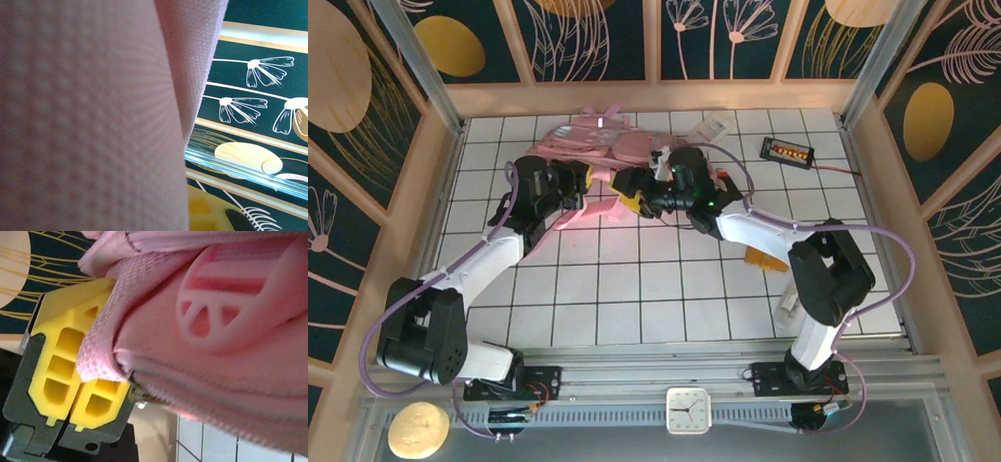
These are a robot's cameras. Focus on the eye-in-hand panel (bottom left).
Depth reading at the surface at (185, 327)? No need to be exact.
roughly 3 inches
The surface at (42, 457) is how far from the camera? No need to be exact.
roughly 5 inches
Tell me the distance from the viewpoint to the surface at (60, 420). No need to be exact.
roughly 5 inches
